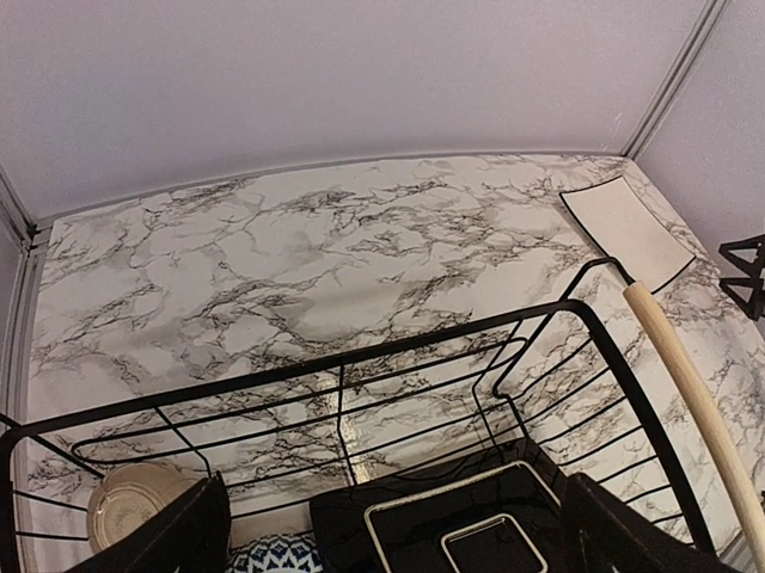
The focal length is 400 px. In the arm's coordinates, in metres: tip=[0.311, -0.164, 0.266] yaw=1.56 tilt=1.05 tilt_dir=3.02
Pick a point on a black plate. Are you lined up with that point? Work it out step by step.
Black plate: pixel (478, 525)
Spot straight below the gripper: (343, 527)
Error right in the image: about 0.093 m
Error up in the image: about -0.001 m
Image right, in the arm's axes = (cos(yaw), sin(yaw)) = (cos(1.56), sin(1.56)) = (0.011, 1.000)
Image up, in the arm's axes = (-sin(yaw), cos(yaw)) = (-1.000, 0.011)
Move = error right * image right + error up * image up = 0.093 * (0.011, 1.000) + (-0.001) * (-1.000, 0.011) = (0.002, 0.093) m
New position = tip + move = (0.311, -0.164) + (0.002, 0.093) = (0.313, -0.071) m
Distance to move = sqrt(0.002^2 + 0.093^2) = 0.093 m
Lined up (within 0.02 m)? 0.093 >= 0.02, so no
